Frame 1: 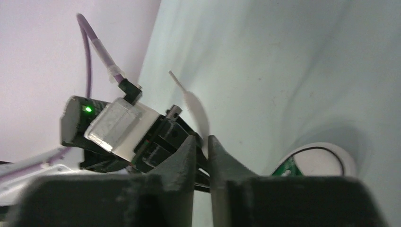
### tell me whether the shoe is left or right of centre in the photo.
right

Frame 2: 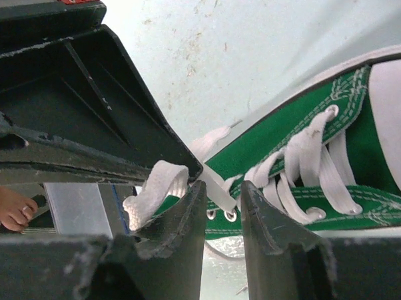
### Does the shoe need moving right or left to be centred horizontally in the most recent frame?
left

